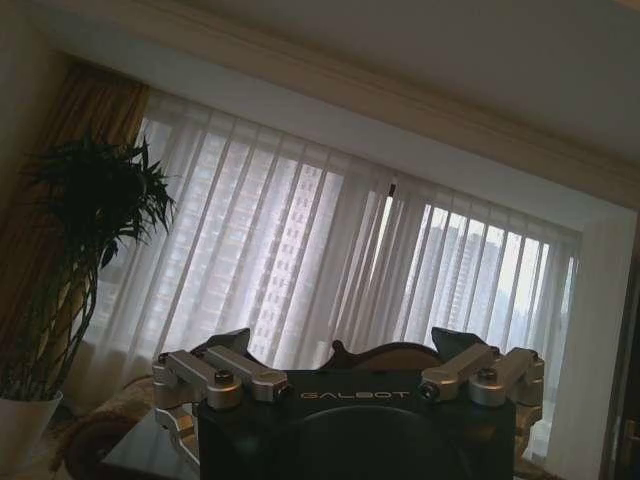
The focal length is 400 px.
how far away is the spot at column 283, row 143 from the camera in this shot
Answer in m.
I'd estimate 3.057 meters.

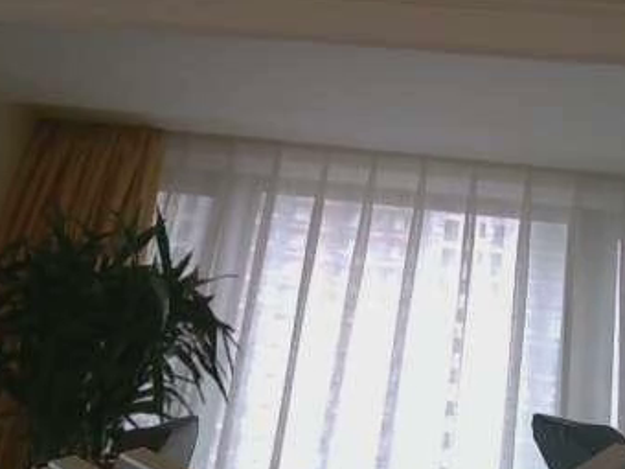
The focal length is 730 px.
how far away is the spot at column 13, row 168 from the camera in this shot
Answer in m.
I'd estimate 2.785 meters.

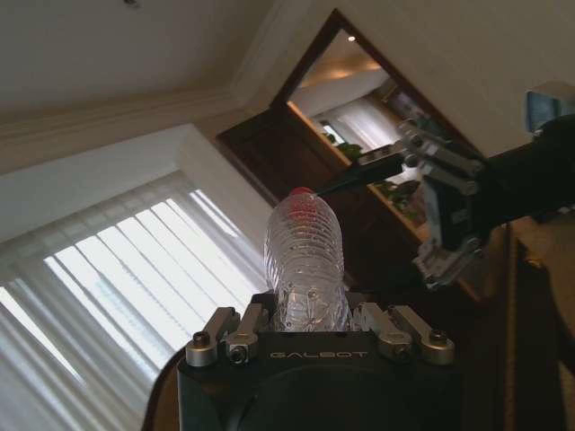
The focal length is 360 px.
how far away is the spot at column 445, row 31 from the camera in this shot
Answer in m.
I'd estimate 1.940 meters.

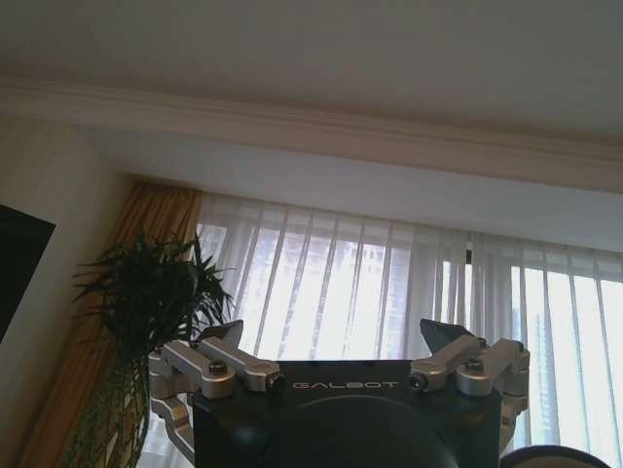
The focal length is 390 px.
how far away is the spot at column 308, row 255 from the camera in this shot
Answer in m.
I'd estimate 2.726 meters.

